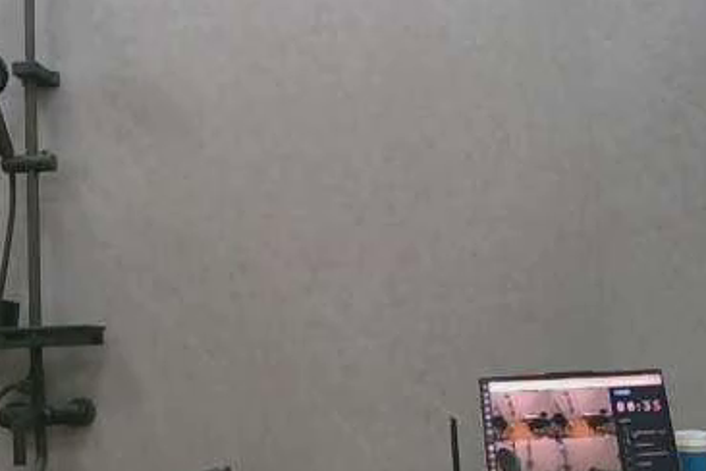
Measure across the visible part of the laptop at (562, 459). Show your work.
Actual span ≈ 34.0 cm
Opposite edges: (487, 465), (674, 451)
Span in the image = √((674 - 487)² + (465 - 451)²) = 188 px
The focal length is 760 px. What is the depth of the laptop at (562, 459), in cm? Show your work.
Depth = focal length · actual span / span in the image = 760 · 34.0 / 188 = 137.4 cm
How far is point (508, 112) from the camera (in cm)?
160.9
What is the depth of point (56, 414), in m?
1.556
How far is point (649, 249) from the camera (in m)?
1.593
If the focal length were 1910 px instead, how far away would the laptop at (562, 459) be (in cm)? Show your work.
Depth = focal length · actual span / span in the image = 1910 · 34.0 / 188 = 345.4 cm
